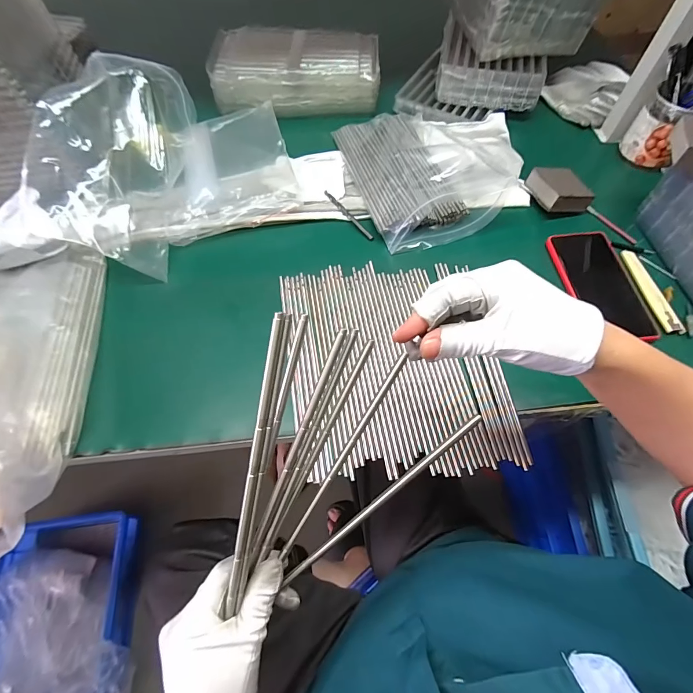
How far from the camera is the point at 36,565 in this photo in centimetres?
85.5

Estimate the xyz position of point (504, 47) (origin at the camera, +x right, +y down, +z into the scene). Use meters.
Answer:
(0.249, -0.470, 0.570)

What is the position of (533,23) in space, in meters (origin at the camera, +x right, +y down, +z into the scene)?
(0.283, -0.487, 0.547)

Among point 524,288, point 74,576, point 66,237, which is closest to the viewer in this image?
point 524,288

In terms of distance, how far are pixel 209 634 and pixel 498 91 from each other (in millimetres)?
764

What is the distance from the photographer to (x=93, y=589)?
2.750 feet

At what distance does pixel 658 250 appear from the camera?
47.5 cm

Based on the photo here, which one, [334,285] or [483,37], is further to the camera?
[483,37]

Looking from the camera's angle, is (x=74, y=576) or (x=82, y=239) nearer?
(x=82, y=239)

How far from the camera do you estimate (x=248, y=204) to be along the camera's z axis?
0.51 meters

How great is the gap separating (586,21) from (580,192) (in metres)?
0.29

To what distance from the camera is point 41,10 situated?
1.433 ft

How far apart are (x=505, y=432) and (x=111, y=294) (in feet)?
1.66

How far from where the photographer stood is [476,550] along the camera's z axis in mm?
268

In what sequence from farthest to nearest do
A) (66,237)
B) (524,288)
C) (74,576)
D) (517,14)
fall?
(74,576) > (517,14) > (66,237) > (524,288)

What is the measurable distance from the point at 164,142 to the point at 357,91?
1.064 ft

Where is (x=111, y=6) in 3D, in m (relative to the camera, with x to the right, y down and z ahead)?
(-0.496, -0.718, 0.765)

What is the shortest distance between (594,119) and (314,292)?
0.56 metres

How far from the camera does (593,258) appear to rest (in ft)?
1.84

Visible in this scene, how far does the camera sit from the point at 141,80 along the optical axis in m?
0.46

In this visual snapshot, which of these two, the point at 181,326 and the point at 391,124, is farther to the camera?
the point at 391,124

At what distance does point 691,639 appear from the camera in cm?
17.0

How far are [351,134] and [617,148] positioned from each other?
428 millimetres
